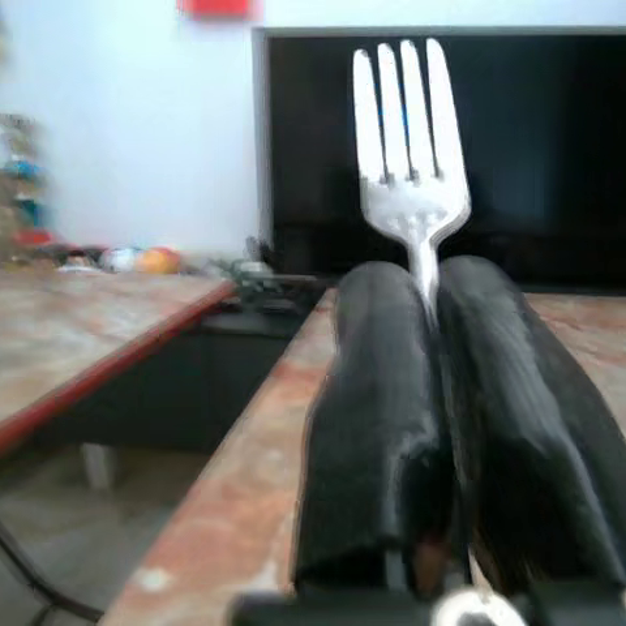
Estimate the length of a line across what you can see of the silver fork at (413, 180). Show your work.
Actual size: about 2.3 cm
Opposite edges: (361, 188), (464, 173)
Apparent size = sqrt((464 - 361)^2 + (188 - 173)^2) = 104 px
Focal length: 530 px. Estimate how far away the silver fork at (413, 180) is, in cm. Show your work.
Distance from the camera = focal length * actual size / apparent size = 530 * 2.3 / 104 = 11.7 cm
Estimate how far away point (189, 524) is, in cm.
36.6
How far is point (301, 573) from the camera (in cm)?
6.4
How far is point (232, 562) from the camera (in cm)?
33.3
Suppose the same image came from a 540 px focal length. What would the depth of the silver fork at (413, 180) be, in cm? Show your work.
Distance from the camera = focal length * actual size / apparent size = 540 * 2.3 / 104 = 11.9 cm
